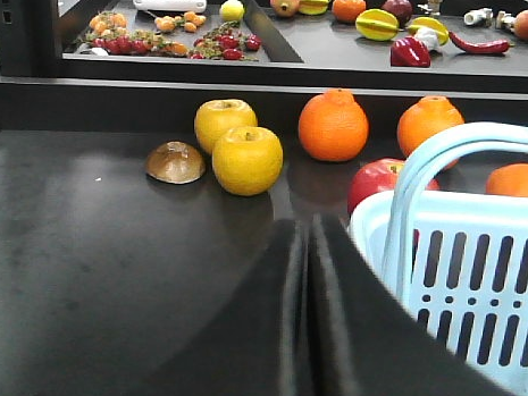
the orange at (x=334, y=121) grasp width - 3.7 inches
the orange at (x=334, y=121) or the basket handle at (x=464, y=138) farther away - the orange
